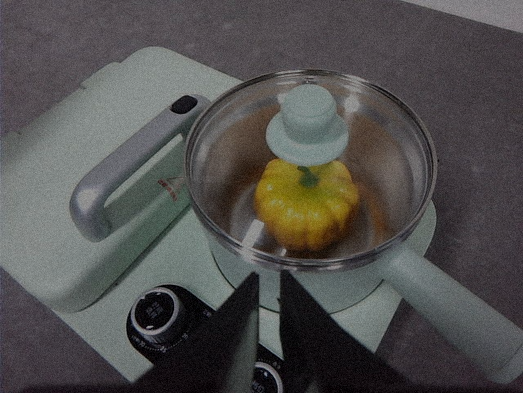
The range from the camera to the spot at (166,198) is 29.4 cm.
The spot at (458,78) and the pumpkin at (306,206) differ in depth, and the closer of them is the pumpkin at (306,206).
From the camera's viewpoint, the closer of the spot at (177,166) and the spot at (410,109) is the spot at (410,109).
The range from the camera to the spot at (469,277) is 33.3 cm.
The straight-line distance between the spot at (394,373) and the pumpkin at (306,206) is 19.4 cm.
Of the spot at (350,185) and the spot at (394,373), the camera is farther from the spot at (350,185).
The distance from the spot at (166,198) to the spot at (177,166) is 2.9 cm.
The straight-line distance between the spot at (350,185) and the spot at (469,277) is 15.7 cm.
